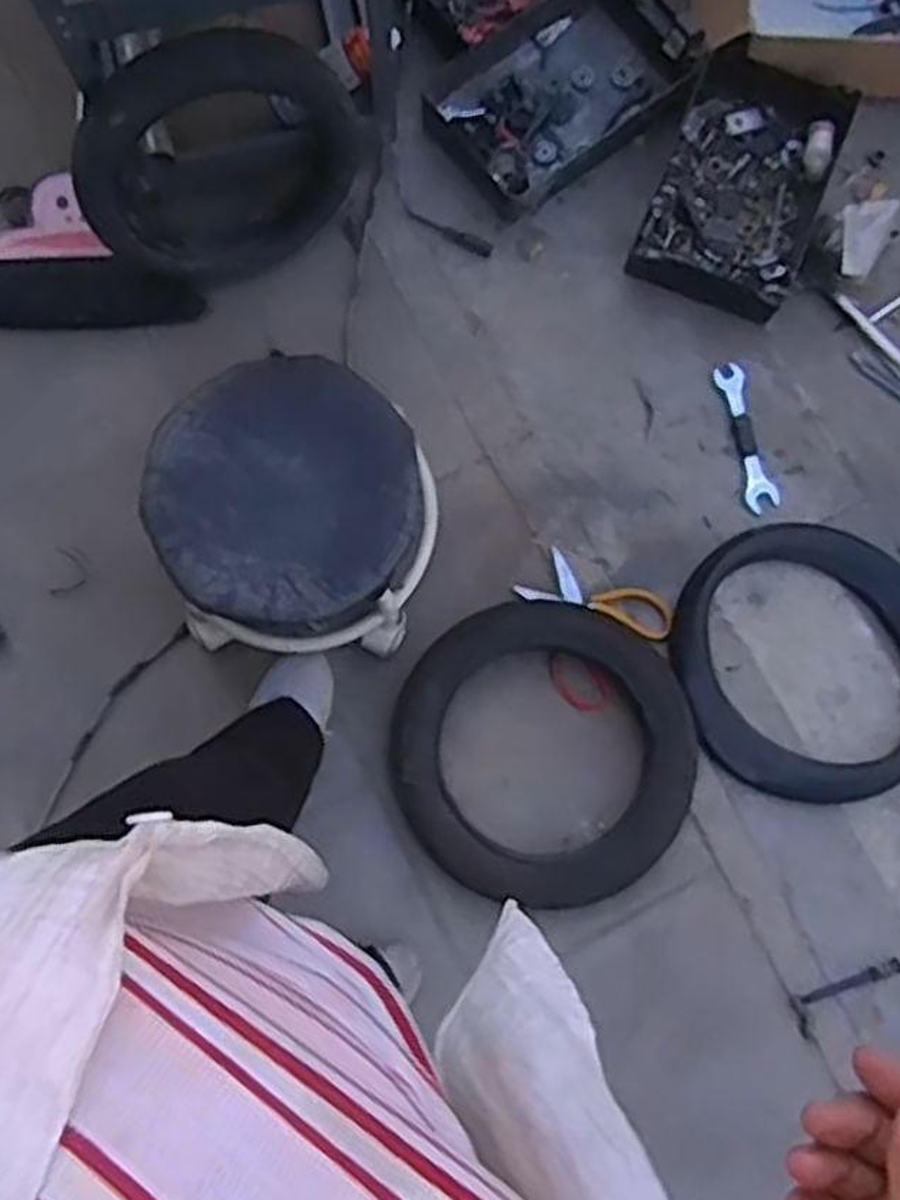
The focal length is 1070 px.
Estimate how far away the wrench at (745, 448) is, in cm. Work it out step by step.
Edge pixels: (719, 366), (763, 515)
Actual size across the line of sight ≈ 20.6 cm
Size in pixels = √((763 - 719)² + (515 - 366)²) = 155 px
Distance = focal length × actual size / size in pixels = 1070 × 20.6 / 155 = 142.2 cm
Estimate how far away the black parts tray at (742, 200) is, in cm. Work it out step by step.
Edge pixels: (786, 72), (696, 302)
Actual size across the line of sight ≈ 33.6 cm
Size in pixels = √((786 - 696)² + (302 - 72)²) = 247 px
Distance = focal length × actual size / size in pixels = 1070 × 33.6 / 247 = 145.6 cm
